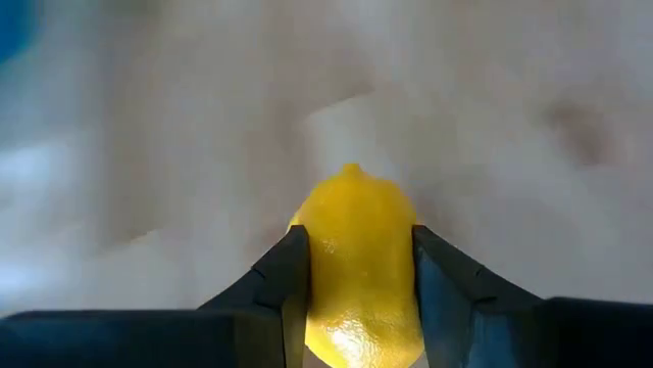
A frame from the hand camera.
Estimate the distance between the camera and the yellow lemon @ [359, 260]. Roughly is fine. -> 9 centimeters
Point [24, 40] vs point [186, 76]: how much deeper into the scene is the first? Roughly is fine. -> 4 centimeters
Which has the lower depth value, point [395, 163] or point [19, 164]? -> point [395, 163]
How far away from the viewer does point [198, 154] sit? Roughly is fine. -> 17 centimeters
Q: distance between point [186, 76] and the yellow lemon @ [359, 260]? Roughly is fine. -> 16 centimeters
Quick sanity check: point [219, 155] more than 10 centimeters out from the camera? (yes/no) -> yes
